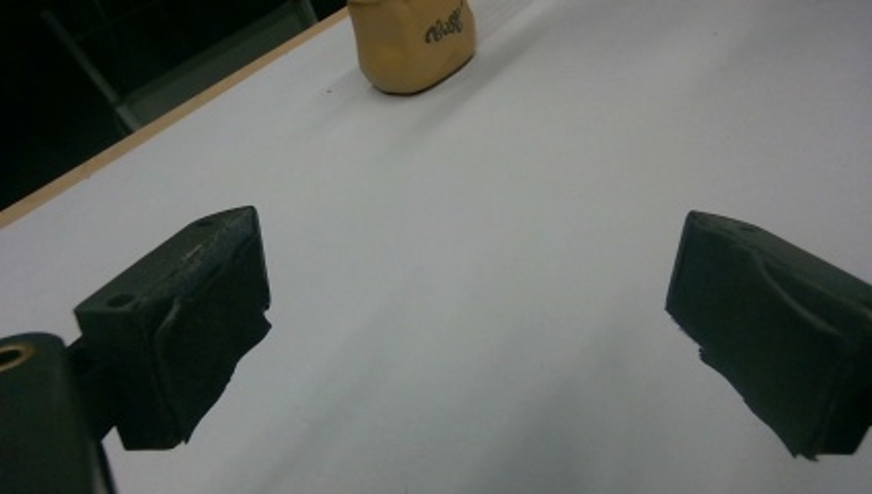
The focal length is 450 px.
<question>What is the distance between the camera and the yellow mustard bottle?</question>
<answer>27.6 cm</answer>
